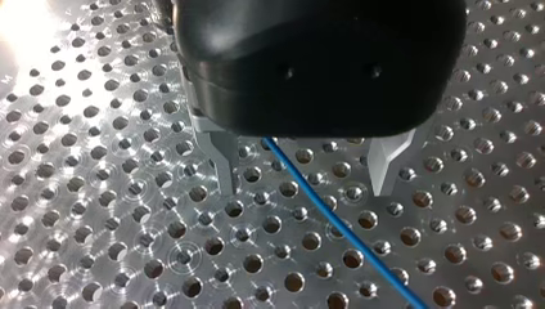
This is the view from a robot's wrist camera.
(1) Estimate the distance between the camera and pixel <519, 187>. Report lengths in cm. Tell me briefly.
Solution: Roughly 18.8 centimetres from the viewpoint.
(2) In this picture, how far from the camera is pixel <289, 224> in cm? Tell me briefly.
Solution: Estimated at 18.6 centimetres.
(3) What is the distance between pixel <302, 143> and pixel <289, 224>, measured point to point in cm? Answer in a sentence.
Solution: My estimate is 4.5 centimetres.
(4) Report the depth value at pixel <302, 143>. Report lengths in cm. Answer in a sentence.
Solution: Pixel <302, 143> sits about 20.5 centimetres away.
